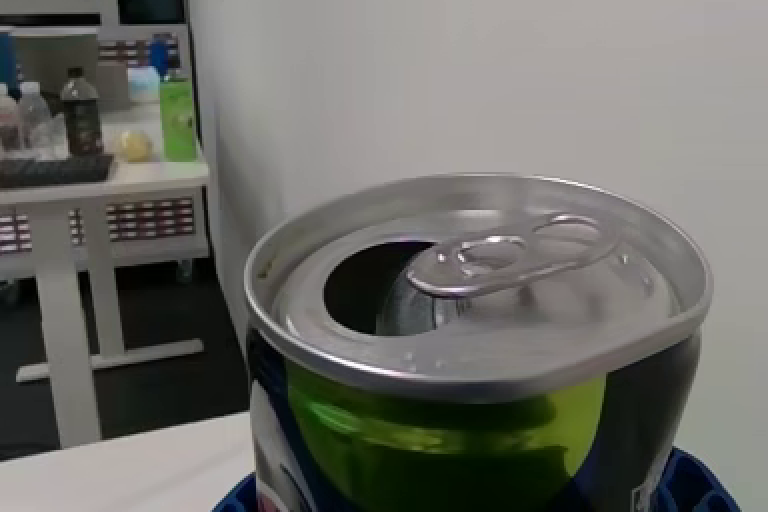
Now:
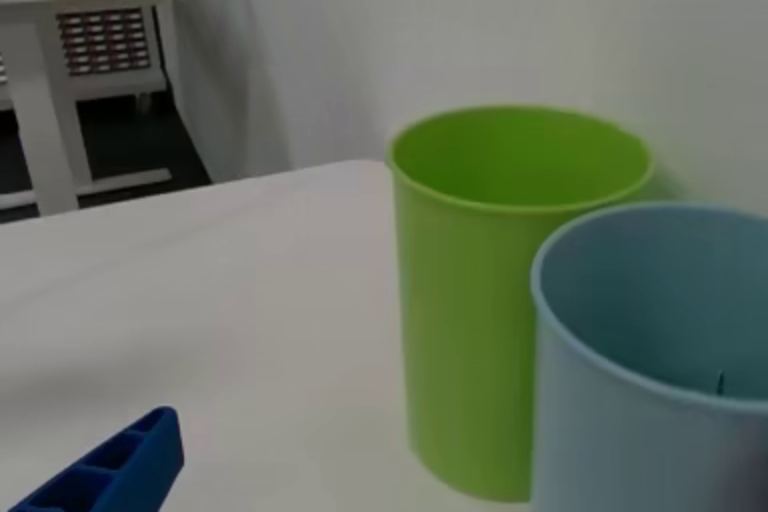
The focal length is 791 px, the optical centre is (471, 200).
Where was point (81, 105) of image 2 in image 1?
[121, 271]
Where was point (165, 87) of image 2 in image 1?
[207, 253]
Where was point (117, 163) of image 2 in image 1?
[149, 332]
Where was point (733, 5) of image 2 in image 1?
[754, 341]
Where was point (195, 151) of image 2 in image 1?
[229, 320]
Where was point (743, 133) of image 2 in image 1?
out of view
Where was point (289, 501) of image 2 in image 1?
out of view
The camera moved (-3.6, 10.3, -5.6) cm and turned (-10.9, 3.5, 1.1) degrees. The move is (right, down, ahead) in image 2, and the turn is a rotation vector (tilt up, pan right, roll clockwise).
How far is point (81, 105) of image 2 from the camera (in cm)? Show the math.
In image 1: (121, 271)
Lens distortion: small
Corrected for the turn = (121, 271) rotated by (10.9, -3.5, -1.1) degrees = (61, 127)
Parallax in y = 127 − 105 = 22 px
Pixels from centre = 127 − 200 = -73 px
Depth = (focal length × move down − pixels from centre × move ahead) ÷ parallax = (791 × 10.3 − (-73) × (-5.6)) ÷ 22 = (8147.3 − 408.8) ÷ 22 = 7738.5 ÷ 22 = 351.8 cm
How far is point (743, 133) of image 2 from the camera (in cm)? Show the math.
In image 1: out of view, so can't triangulate
Depth by eye ≈ 45.5 cm
